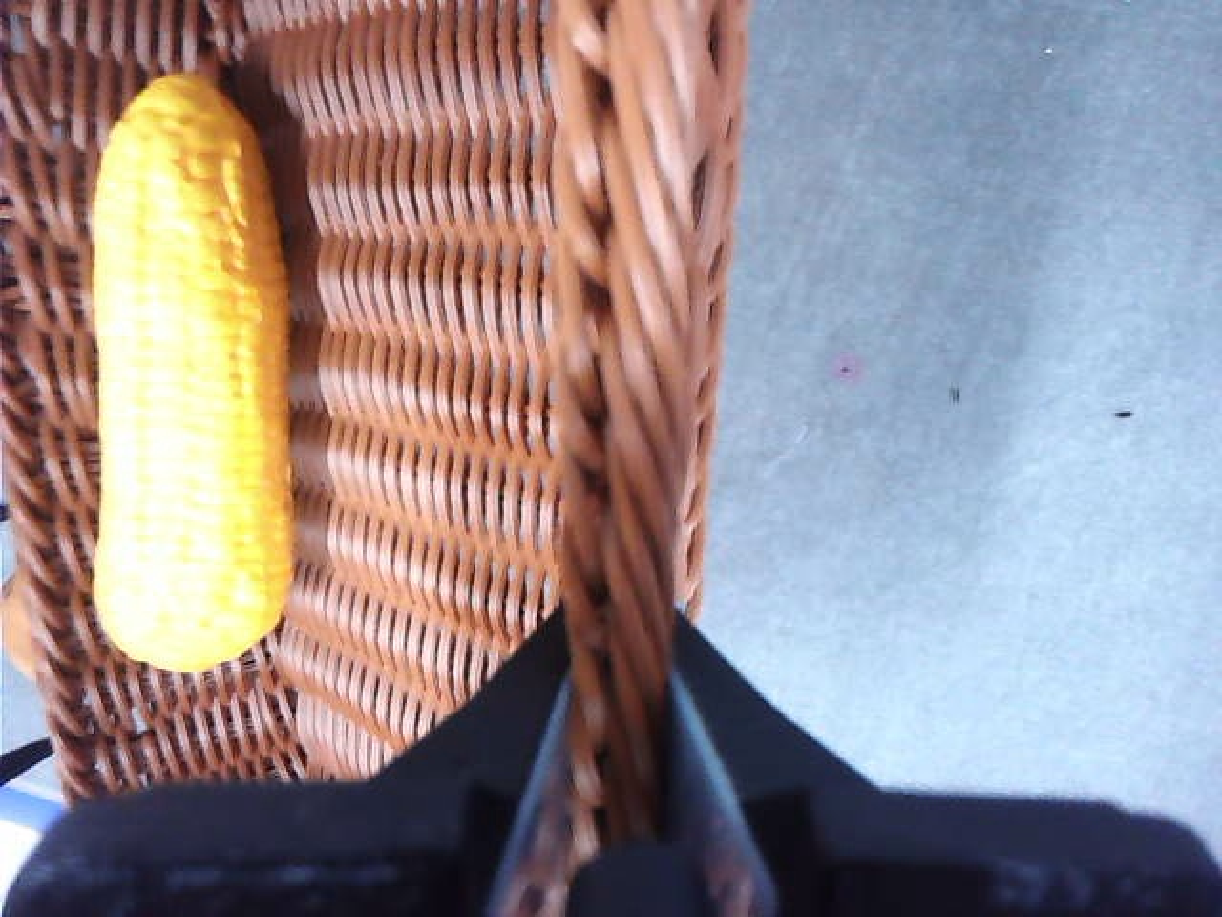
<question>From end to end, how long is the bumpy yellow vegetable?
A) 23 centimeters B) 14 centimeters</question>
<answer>B</answer>
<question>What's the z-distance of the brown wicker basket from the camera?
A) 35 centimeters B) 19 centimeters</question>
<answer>B</answer>
